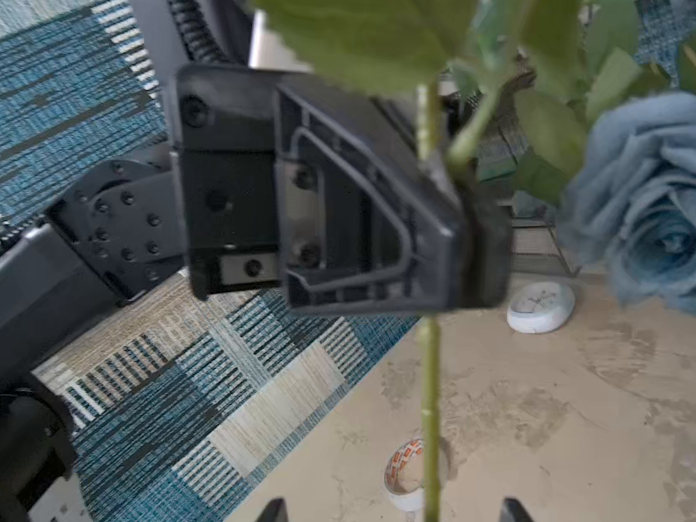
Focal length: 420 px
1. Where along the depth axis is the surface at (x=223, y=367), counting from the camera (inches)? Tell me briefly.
About 31.6 inches.
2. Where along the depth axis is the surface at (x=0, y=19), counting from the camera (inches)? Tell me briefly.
About 26.1 inches.
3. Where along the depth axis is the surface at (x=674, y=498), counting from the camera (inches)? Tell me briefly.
About 13.8 inches.
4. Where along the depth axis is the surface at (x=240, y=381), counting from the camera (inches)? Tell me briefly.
About 32.1 inches.
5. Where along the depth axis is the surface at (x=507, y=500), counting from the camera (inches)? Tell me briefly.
About 3.6 inches.
